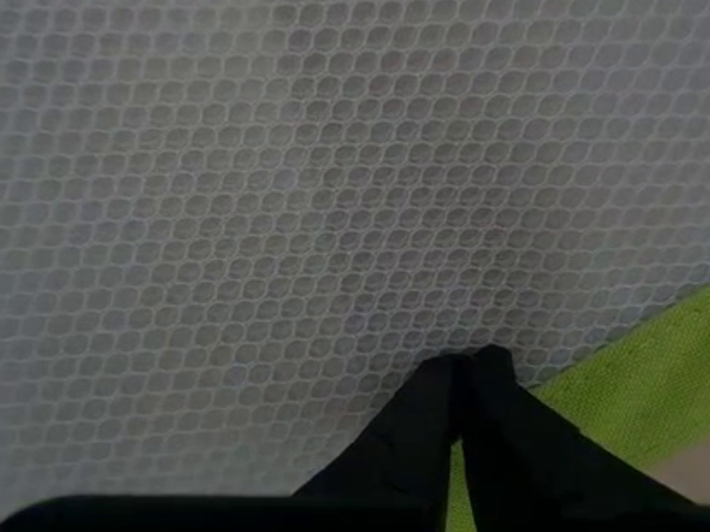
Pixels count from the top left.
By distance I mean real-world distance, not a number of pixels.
What's the length of the vector from the point at x=612, y=274 to the point at x=35, y=210? Tell me briefly.
Answer: I'd say 9.5 cm.
The point at x=681, y=324 from the point at x=616, y=26, distance? Tell me briefly.
Answer: ~5.4 cm
What is the depth value of the point at x=35, y=210? Tell me briefly.
Answer: Around 8.9 cm.
From where this photo was taken, how far away is the point at x=616, y=26? Tell me briefly.
Answer: Roughly 8.7 cm from the viewpoint.
Estimate depth: the point at x=492, y=214. Tell me briefly.
Answer: Depth: 9.3 cm.
what's the real distance the point at x=659, y=405 to the point at x=492, y=214
Tell me briefly.
Answer: Around 5.1 cm, point to point.
